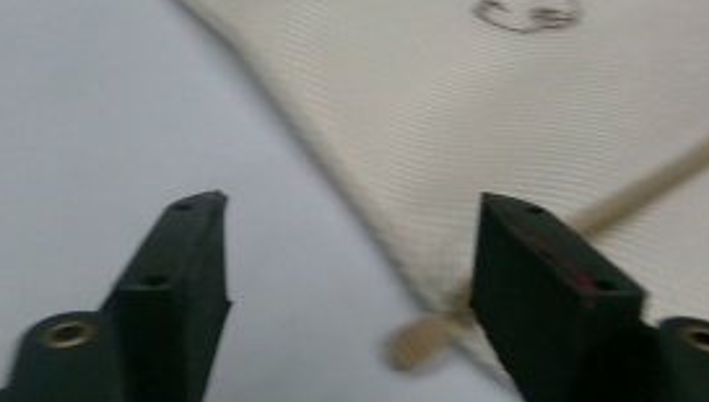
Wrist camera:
Q1. Tell me the distance from the viewpoint to the cloth bag seen at column 471, row 76.
A1. Close to 9.5 in.

Q2. Tell me the distance from the viewpoint to the spot at pixel column 481, row 182.
A2. Close to 8.0 in.

Q3. Tell me the distance from the viewpoint to the spot at pixel column 11, row 302.
A3. Close to 5.3 in.

Q4. Tell me the distance from the viewpoint to the spot at pixel column 112, row 273.
A4. Close to 5.7 in.

Q5. Tell me the distance from the viewpoint to the spot at pixel column 416, row 14.
A5. Close to 10.2 in.

Q6. Tell me the distance from the viewpoint to the spot at pixel column 224, row 294.
A6. Close to 3.8 in.

Q7. The spot at pixel column 523, row 341 — depth?
A7. 3.4 in.

Q8. Work out how far the spot at pixel column 536, row 182 is from the camera's viewpoint.
A8. Estimated at 8.3 in.

